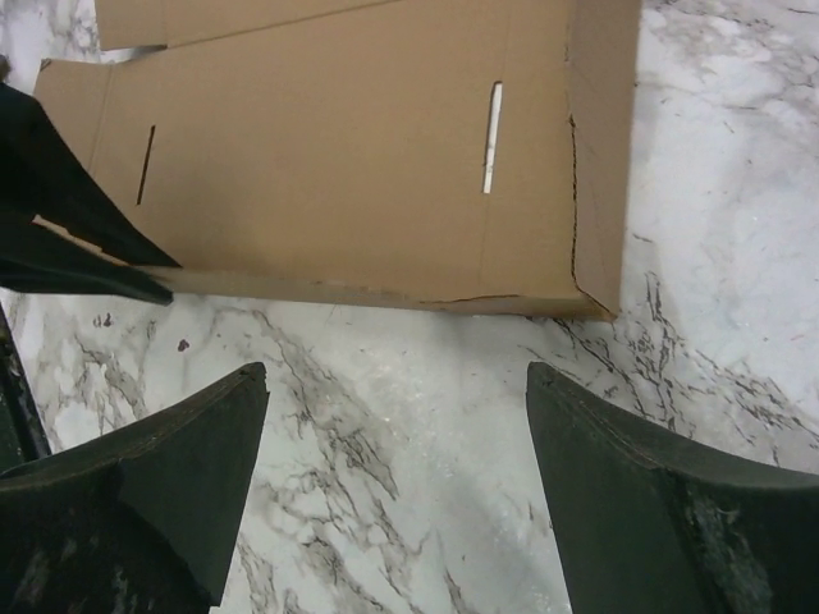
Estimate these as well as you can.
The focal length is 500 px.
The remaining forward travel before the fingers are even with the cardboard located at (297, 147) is 185 millimetres.
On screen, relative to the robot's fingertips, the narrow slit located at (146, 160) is higher.
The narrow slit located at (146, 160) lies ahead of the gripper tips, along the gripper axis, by 229 millimetres.
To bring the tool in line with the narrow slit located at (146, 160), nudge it left.
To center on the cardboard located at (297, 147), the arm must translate left.
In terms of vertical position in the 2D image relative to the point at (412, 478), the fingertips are further up.
